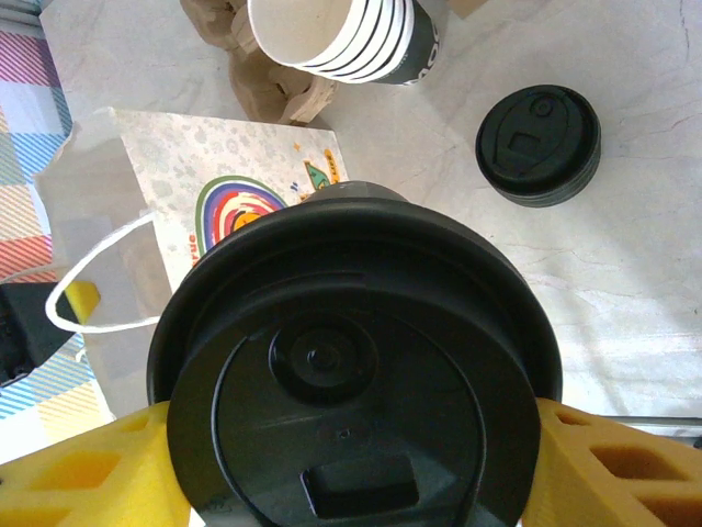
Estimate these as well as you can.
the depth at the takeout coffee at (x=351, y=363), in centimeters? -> 7.8 centimeters or so.
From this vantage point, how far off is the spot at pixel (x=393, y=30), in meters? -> 0.302 meters.
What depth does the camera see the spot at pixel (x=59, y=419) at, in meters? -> Looks like 0.695 meters.
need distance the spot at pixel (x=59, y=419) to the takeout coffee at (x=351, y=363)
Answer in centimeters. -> About 80.9 centimeters.
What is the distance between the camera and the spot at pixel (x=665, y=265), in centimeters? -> 35.2 centimeters from the camera.
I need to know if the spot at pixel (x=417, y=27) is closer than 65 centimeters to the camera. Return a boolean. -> True
